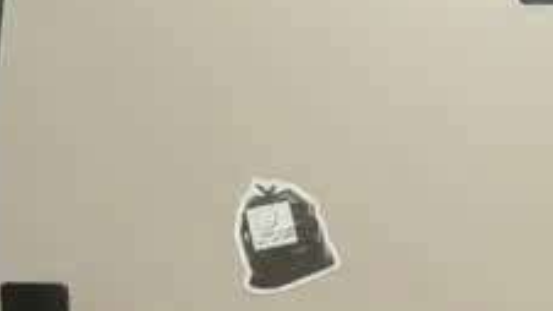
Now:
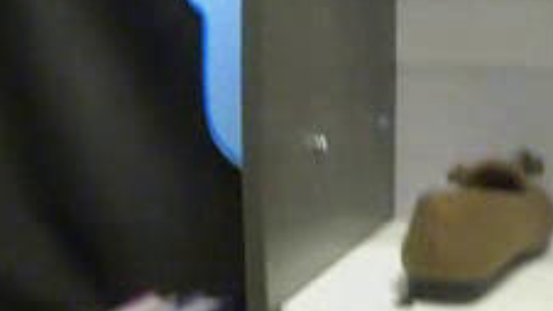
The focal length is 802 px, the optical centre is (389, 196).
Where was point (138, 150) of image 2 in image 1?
out of view
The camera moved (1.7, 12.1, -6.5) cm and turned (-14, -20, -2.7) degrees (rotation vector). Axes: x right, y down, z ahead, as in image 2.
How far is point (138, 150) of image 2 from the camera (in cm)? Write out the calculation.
Match in image 1: out of view, so can't triangulate
Depth by eye ~ 98.9 cm
